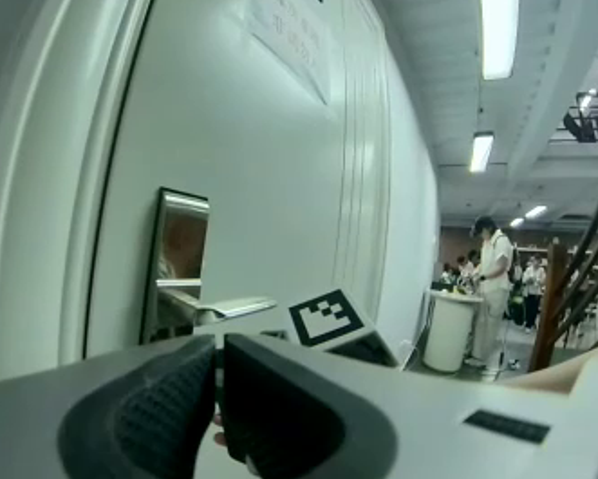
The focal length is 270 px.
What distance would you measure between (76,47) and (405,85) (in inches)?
74.87

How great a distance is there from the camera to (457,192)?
4523mm

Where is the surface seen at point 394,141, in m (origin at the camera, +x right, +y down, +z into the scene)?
(0.456, -0.434, 1.237)

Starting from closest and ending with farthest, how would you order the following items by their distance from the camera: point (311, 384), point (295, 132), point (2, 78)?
point (311, 384)
point (2, 78)
point (295, 132)

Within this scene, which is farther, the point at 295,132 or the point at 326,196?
the point at 326,196

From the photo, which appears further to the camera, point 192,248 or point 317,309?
point 192,248

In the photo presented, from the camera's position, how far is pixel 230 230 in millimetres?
364

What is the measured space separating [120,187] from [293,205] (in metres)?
0.325

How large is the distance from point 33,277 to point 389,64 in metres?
1.551

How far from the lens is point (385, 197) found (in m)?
1.020

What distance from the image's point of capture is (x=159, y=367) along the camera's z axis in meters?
0.074

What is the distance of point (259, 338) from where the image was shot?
0.104 m

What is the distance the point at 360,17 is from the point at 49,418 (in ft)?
4.059

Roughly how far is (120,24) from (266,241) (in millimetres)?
359

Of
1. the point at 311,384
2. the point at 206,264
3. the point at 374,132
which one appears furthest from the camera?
the point at 374,132

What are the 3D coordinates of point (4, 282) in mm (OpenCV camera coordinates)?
(-212, 42, 127)

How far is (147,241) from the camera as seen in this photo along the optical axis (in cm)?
25.4

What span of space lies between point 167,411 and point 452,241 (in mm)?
5728

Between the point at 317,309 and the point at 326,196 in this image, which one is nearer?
the point at 317,309

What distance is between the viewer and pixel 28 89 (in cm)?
11.7

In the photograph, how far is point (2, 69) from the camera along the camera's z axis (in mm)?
100

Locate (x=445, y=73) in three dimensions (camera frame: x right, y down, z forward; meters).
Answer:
(1.274, -1.287, 1.992)

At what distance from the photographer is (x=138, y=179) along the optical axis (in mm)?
236
